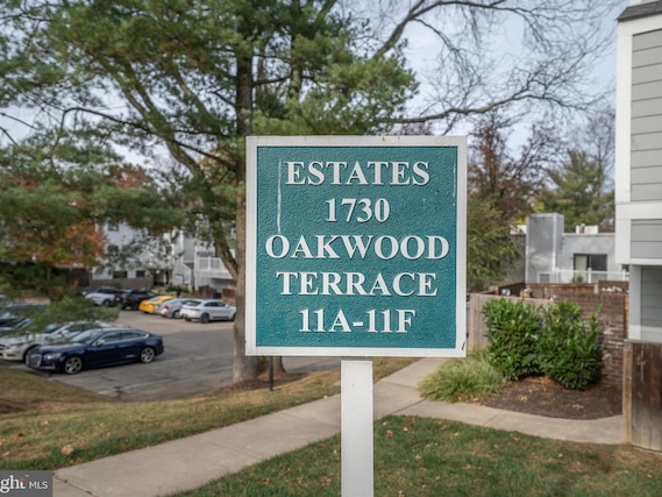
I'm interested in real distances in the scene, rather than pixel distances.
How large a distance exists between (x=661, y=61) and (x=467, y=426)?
5021mm

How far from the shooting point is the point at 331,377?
1045cm

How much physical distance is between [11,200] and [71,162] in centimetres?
159

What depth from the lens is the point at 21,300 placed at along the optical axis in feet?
26.5

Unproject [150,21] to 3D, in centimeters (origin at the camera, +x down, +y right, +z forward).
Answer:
(-357, -284, 807)

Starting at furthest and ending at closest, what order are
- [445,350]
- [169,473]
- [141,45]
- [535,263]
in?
[535,263] → [141,45] → [169,473] → [445,350]

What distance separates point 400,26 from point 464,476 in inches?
445

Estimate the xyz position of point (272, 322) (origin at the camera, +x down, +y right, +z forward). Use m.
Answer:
(0.41, -0.32, 2.79)

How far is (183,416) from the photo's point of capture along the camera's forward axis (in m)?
6.92

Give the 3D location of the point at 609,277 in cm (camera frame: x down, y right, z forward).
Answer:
(135, 1289, 2318)

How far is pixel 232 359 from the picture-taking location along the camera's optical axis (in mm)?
18556

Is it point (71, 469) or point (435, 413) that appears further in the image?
point (435, 413)

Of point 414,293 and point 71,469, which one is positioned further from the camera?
point 71,469

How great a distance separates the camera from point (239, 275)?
11.8m

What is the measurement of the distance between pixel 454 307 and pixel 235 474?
10.2ft

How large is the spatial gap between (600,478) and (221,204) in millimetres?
8451

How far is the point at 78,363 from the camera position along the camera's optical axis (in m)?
16.0

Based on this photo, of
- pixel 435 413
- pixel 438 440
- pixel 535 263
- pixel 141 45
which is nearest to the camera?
pixel 438 440

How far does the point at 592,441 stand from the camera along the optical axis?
5923 mm

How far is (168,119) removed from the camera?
10.6 m

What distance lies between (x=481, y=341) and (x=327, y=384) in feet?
11.0

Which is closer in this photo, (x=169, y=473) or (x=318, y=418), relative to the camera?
(x=169, y=473)

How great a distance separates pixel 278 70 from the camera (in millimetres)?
12084
